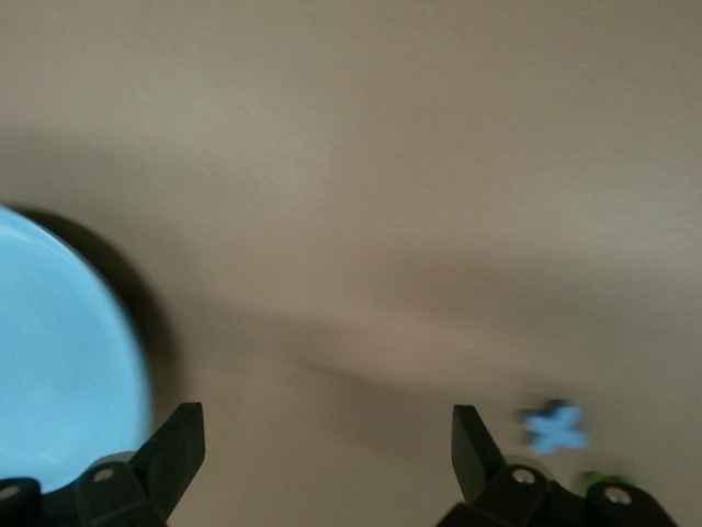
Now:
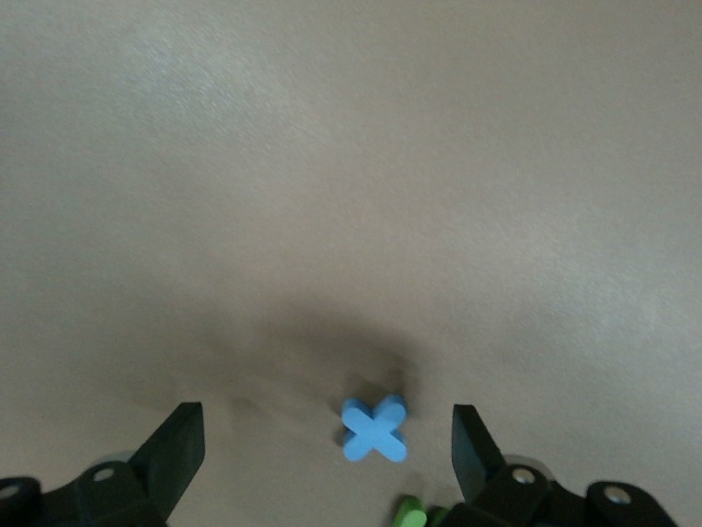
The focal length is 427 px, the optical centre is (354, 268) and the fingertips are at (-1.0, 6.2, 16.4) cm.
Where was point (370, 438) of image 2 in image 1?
[556, 435]
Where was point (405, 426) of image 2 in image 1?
[584, 422]
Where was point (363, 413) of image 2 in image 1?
[545, 418]
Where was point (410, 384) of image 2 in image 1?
[577, 393]
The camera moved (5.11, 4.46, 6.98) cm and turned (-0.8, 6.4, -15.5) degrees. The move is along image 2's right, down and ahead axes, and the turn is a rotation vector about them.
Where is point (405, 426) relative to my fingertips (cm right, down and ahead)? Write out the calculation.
Same point in image 1: (584, 422)
Lens distortion: small
With the camera's turn undone = (584, 422) rotated by (0.8, -6.4, 15.5) degrees = (480, 455)
Disparity in x = 480 - 405 = 75 px
Pixels from centre = 480 - 354 = 126 px
Depth = (focal length * move right - pixels from centre * move ahead) / disparity = (427 * 5.11 - 126 * 6.98) / 75 = (2181.97 - 879.48) / 75 = 1302.49 / 75 = 17.4 cm
Right of the camera = (x - centre x) * depth / focal length = (405 - 354) * 17.4 / 427 = 2.1 cm
Down from the camera = (y - centre y) * depth / focal length = (426 - 268) * 17.4 / 427 = 6.4 cm
Offset = (right, down, depth) - fingertips = (2.1, 6.4, 17.4) - (-1.0, 6.2, 16.4) = (3.1, 0.2, 1.0) cm
Would the fingertips close on that exact spot? maybe
